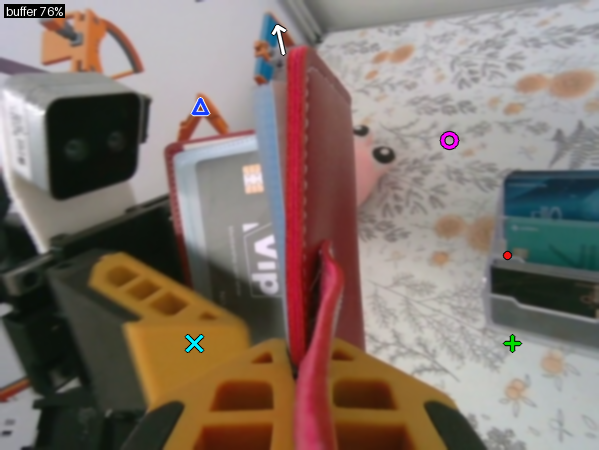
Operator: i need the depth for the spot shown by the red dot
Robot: Roughly 30.8cm
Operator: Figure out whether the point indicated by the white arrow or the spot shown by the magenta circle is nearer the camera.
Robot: The spot shown by the magenta circle
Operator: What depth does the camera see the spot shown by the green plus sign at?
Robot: Roughly 30.9cm
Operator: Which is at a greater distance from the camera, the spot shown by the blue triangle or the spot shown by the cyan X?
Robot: The spot shown by the blue triangle
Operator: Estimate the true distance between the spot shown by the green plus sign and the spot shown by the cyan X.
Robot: Roughly 29.0cm
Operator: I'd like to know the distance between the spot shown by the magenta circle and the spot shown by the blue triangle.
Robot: Roughly 48.7cm
